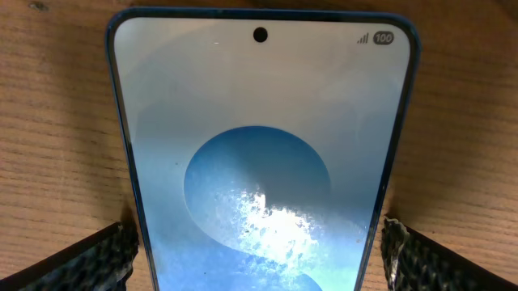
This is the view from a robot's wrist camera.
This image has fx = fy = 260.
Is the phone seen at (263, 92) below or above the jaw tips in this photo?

above

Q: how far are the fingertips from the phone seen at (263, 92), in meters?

0.054 m

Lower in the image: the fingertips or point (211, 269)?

point (211, 269)

